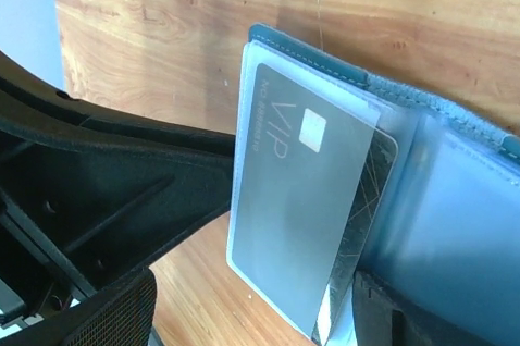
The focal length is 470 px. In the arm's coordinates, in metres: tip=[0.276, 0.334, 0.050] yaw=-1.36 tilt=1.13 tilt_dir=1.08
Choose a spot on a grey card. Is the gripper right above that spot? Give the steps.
Grey card: at (295, 200)
Spot straight below the gripper: (293, 272)
Error right in the image ≈ 0.004 m
Error up in the image ≈ 0.026 m
Image right, in the arm's axes = (cos(yaw), sin(yaw)) = (cos(-1.36), sin(-1.36)) = (0.209, -0.978)
Image up, in the arm's axes = (-sin(yaw), cos(yaw)) = (0.978, 0.209)
Move = error right × image right + error up × image up = 0.004 × (0.209, -0.978) + 0.026 × (0.978, 0.209) = (0.026, 0.002) m
New position = tip + move = (0.276, 0.334) + (0.026, 0.002) = (0.302, 0.336) m
Distance to move = √(0.026² + 0.002²) = 0.026 m
Lined up (within 0.02 m)? 0.026 ≥ 0.02, so no
